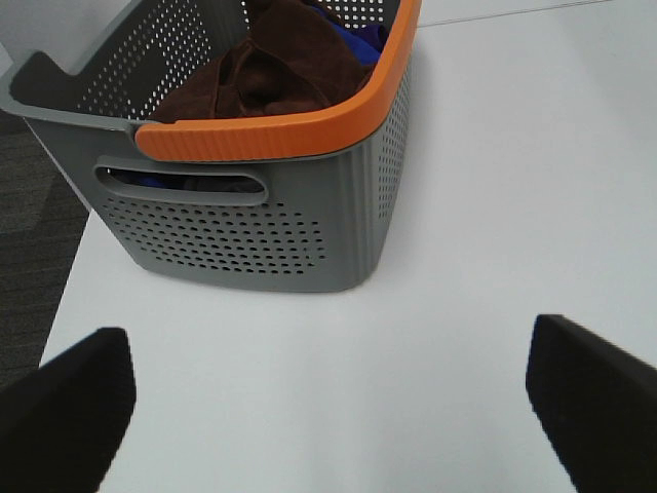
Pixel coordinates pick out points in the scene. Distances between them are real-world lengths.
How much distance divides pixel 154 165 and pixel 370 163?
13.5 centimetres

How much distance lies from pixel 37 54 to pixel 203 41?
0.254 metres

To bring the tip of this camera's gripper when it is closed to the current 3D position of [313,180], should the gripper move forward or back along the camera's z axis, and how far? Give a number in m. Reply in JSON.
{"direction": "forward", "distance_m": 0.191}

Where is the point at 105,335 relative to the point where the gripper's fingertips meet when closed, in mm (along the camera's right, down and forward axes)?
(-47, -8, -11)

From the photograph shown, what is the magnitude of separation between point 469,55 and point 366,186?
379mm

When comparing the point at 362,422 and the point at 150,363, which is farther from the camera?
the point at 150,363

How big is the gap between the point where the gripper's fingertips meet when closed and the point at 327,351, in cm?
28.0

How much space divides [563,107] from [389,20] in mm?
213

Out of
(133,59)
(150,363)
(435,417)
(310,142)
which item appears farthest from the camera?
(133,59)

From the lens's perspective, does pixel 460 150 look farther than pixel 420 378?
Yes

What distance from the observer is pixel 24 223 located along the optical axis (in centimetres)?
156.3

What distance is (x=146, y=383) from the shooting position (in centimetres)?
39.4

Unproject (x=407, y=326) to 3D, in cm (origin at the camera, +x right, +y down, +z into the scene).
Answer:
(6.3, 8.0, 39.9)

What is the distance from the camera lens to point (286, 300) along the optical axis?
428mm

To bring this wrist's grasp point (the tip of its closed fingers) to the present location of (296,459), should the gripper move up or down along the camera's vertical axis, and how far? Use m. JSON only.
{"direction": "down", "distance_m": 0.127}

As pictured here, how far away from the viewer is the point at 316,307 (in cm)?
42.0

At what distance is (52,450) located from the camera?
88mm

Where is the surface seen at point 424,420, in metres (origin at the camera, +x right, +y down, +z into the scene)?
(0.067, 0.135, 0.350)

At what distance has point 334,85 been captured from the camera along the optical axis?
490mm

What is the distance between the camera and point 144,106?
49.8 cm

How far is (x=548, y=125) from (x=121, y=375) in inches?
20.46

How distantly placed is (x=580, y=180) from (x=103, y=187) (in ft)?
1.350

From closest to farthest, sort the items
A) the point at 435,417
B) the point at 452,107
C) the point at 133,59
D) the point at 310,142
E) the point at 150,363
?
the point at 310,142 < the point at 435,417 < the point at 150,363 < the point at 133,59 < the point at 452,107

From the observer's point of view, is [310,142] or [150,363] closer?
[310,142]

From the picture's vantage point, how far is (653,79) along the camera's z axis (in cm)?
56.0

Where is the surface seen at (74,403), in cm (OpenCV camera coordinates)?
(-4.6, 3.3, 9.4)

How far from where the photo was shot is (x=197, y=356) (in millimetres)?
404
